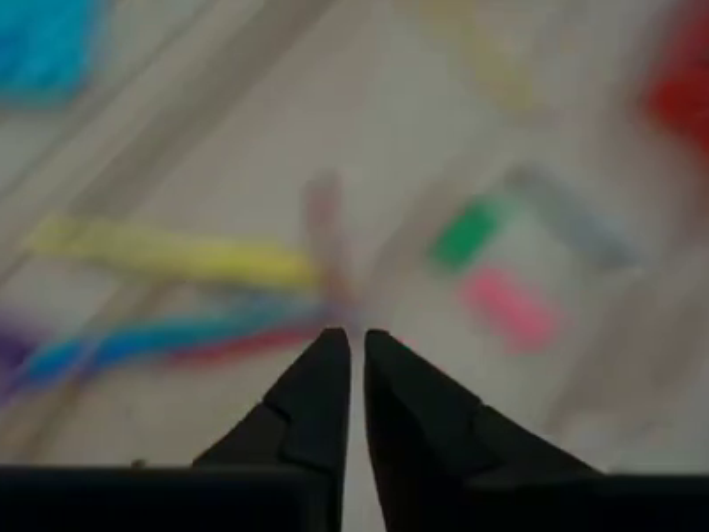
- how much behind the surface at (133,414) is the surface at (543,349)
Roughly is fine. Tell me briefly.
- The surface at (543,349) sits 7cm further back.
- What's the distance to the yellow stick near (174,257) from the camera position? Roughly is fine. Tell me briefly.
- 27cm from the camera.
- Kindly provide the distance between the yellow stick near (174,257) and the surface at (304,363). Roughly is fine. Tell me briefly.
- Around 20cm, point to point.
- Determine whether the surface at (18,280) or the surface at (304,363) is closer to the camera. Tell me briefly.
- The surface at (304,363) is nearer.
